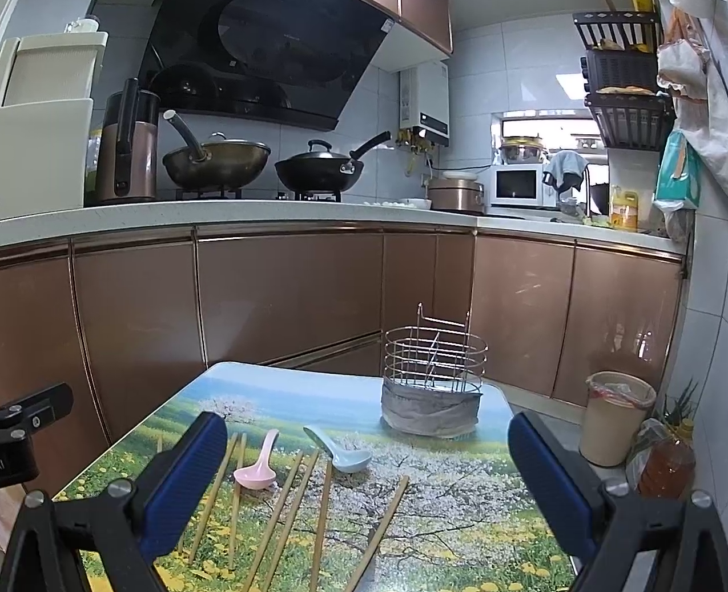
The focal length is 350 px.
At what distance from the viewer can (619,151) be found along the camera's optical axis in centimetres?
132.2

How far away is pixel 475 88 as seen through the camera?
1828mm

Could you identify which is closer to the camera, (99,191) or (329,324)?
(99,191)

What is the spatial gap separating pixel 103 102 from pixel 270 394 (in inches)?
44.07

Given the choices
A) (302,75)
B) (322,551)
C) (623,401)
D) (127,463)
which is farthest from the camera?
(302,75)

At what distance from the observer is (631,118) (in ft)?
3.10

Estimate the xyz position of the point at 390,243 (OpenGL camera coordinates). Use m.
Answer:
(0.080, 0.159, -1.060)

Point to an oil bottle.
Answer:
(667, 464)

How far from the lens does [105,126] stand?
516 millimetres

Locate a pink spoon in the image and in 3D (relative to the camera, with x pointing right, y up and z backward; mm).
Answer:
(257, 470), at (-131, -210, -376)

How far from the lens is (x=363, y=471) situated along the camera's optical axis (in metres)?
0.40

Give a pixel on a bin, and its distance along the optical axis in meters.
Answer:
(616,415), 0.867 meters

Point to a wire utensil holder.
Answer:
(433, 392)

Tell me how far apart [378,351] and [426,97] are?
146.1 cm

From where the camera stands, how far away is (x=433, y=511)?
0.33 m

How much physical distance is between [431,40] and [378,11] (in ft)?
1.20

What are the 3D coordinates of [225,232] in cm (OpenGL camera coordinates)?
(-29.0, 13.4, -68.8)

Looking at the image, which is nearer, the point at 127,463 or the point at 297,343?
the point at 127,463

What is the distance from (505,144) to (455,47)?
804 mm

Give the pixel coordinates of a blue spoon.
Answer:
[342, 452]

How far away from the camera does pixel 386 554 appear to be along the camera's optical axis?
0.888ft

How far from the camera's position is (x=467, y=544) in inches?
10.85
